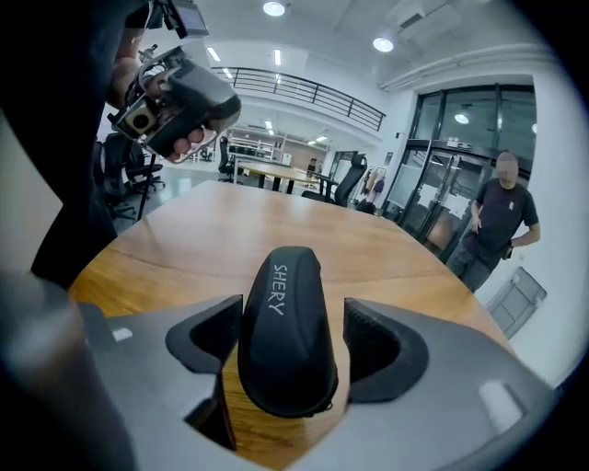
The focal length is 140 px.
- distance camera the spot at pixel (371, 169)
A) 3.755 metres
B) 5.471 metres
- A
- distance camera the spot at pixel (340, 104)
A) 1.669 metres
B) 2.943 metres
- B
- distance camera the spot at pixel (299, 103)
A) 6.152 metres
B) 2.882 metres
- B
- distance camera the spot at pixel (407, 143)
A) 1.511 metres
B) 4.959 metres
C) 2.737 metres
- C
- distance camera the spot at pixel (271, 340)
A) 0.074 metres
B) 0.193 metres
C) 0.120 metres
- A
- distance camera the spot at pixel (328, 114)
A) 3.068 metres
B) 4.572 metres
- A
